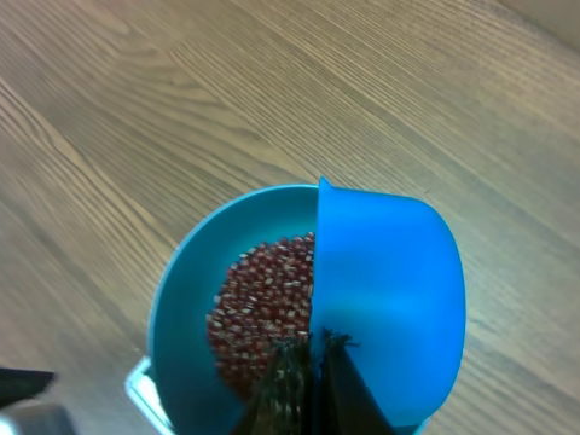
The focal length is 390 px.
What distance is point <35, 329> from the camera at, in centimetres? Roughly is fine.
35 centimetres
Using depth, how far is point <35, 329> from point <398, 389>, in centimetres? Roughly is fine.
35 centimetres
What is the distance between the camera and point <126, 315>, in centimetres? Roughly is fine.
34 centimetres
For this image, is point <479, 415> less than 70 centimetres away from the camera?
yes
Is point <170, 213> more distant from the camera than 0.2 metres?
yes
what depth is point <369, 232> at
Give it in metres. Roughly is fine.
0.11 metres
